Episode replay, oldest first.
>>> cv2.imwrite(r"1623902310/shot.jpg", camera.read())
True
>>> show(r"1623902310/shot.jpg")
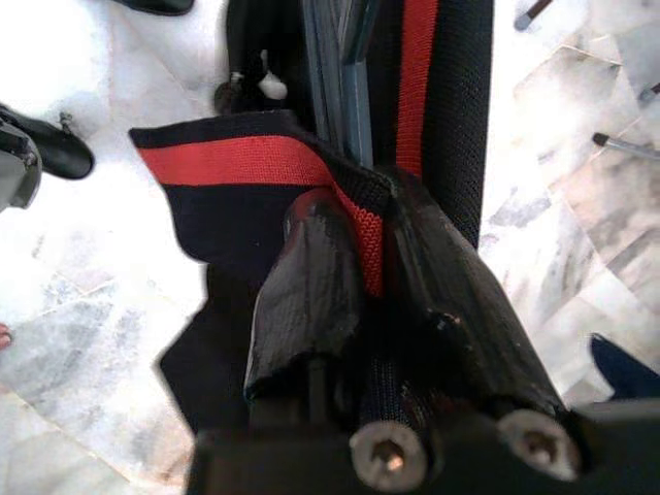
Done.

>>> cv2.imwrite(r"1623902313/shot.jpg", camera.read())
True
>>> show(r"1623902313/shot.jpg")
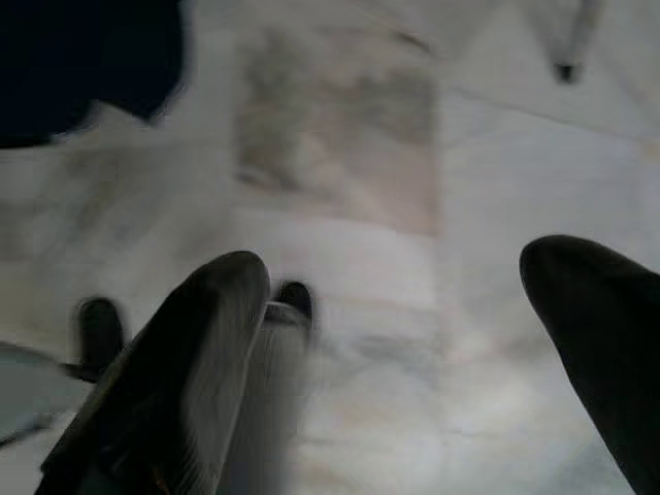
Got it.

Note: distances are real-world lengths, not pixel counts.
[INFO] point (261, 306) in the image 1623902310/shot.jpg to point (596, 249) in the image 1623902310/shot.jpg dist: 1272 millimeters
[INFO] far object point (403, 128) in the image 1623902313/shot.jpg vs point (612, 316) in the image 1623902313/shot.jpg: Point (403, 128) in the image 1623902313/shot.jpg
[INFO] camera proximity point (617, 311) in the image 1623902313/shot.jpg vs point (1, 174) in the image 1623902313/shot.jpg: Point (617, 311) in the image 1623902313/shot.jpg
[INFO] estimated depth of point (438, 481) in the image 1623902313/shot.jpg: 613 millimeters
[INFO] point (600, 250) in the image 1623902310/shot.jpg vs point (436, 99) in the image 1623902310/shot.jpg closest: Point (436, 99) in the image 1623902310/shot.jpg
